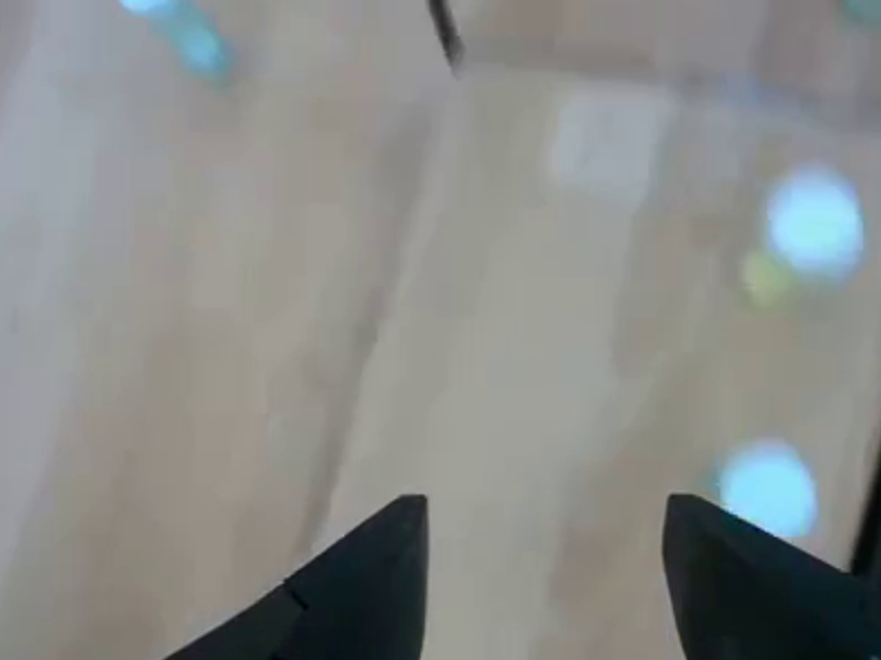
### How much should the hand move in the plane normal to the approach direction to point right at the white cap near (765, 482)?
In the gripper's frame, pointing the fingers straight at the white cap near (765, 482) calls for a shift of 7.5 cm to the right and 3.7 cm down.

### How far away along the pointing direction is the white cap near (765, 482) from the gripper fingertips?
The white cap near (765, 482): 9.7 cm.

